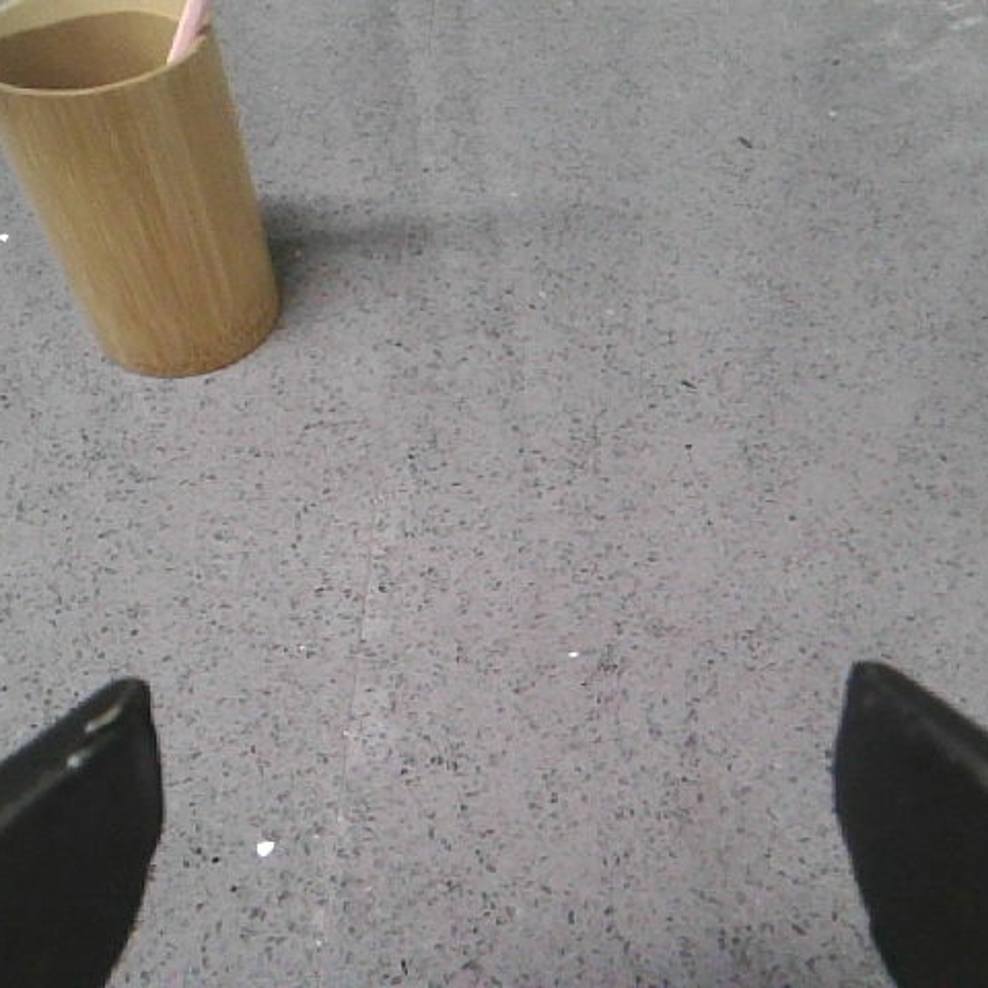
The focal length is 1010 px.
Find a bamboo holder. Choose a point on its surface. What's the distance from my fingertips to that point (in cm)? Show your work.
Where the fingertips would meet: at (521, 748), depth ≈ 11.7 cm
Bamboo holder: at (120, 143), depth ≈ 33.2 cm
Ahead = object depth - fingertip depth = 33.2 - 11.7 = 21.5 cm
Right of the fingertips ≈ -12.5 cm
Down from the fingertips ≈ -13.8 cm
Total distance = sqrt(ahead^2 + right^2 + down^2) = sqrt(21.5^2 + (-12.5)^2 + (-13.8)^2) = 28.4 cm
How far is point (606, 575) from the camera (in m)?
0.357
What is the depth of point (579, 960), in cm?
27.9
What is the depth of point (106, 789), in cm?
9.7
